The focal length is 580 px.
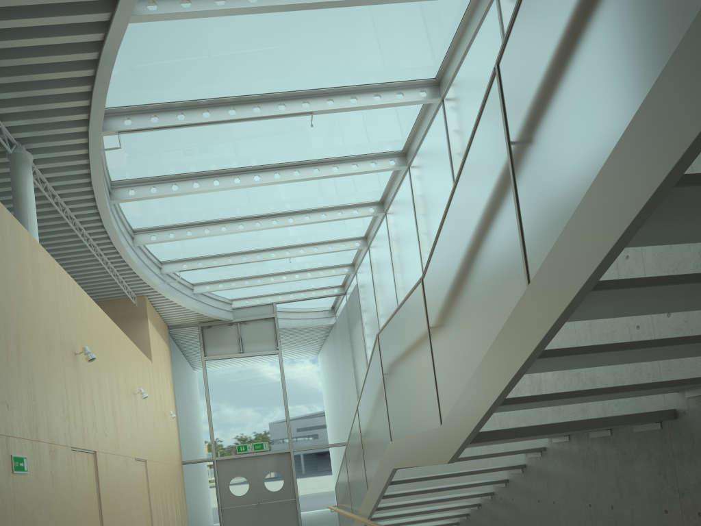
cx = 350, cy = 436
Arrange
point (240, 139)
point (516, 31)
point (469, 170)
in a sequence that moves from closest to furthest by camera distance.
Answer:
point (516, 31) < point (469, 170) < point (240, 139)

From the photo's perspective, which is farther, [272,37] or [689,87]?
[272,37]

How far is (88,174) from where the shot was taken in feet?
23.3

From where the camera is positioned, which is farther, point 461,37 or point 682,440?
point 461,37

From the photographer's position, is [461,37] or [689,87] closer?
[689,87]

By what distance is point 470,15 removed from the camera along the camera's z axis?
623cm

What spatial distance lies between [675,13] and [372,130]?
7420 millimetres

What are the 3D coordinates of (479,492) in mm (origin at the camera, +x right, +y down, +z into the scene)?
(1607, 692, 7245)

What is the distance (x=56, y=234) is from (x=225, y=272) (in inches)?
190

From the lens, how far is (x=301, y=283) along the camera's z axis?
1488cm

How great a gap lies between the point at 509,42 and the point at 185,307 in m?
12.2

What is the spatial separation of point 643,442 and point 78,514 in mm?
5506

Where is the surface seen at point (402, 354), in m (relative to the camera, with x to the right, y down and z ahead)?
(0.41, -0.65, 4.58)

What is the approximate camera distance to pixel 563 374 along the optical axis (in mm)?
5181

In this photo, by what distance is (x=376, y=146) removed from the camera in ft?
28.4

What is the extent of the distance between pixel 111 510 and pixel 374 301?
7197 millimetres

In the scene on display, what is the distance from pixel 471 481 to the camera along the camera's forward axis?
7789 millimetres

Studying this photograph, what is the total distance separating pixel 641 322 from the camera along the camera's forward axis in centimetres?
409

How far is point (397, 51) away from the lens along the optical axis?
6.61 meters

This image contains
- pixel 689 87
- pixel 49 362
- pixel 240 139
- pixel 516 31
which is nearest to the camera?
pixel 689 87

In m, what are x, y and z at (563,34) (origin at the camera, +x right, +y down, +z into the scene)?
(0.74, -1.39, 2.01)

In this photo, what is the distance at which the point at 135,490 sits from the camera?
29.6 feet

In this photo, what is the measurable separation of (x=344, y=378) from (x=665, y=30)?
1409 cm
